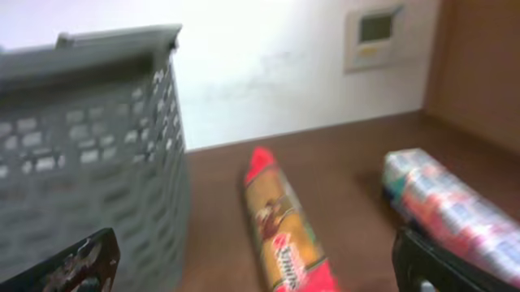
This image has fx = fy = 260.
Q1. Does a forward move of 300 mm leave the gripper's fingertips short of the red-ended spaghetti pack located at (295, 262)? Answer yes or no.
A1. No.

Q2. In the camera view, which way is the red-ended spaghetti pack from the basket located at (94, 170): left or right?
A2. right

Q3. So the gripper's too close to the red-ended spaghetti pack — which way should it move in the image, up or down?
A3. up

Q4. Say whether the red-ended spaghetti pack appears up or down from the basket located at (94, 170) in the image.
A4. down

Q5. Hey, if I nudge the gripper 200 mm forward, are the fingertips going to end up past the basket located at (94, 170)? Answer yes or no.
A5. Yes.

